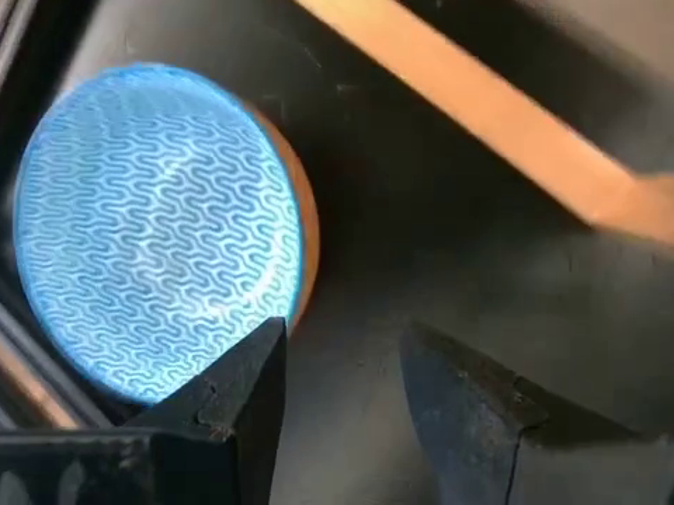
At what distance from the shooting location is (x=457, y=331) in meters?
0.194

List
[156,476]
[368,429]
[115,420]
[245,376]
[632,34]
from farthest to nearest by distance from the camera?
[115,420], [368,429], [632,34], [245,376], [156,476]

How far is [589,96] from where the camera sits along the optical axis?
0.168m

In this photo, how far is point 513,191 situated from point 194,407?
15.1 cm

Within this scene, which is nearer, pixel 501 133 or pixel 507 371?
pixel 507 371

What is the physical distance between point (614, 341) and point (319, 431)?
13.2cm

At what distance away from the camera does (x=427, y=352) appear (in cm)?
8.8

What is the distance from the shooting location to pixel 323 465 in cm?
22.2

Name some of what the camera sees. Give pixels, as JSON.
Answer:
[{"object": "light-blue bowl", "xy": [152, 244]}]

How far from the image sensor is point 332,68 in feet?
0.619

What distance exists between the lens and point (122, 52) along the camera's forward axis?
216 mm

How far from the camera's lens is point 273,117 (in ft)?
0.653

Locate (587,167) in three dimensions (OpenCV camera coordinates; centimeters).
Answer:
(9.0, -3.1, 17.0)

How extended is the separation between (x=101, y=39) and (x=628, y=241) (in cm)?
25.0

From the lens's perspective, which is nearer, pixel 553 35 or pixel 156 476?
pixel 156 476

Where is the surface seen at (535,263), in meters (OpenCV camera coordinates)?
(0.076, 0.004, 0.181)

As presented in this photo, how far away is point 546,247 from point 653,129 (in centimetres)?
5.2

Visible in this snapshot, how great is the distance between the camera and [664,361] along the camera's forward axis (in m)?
0.176
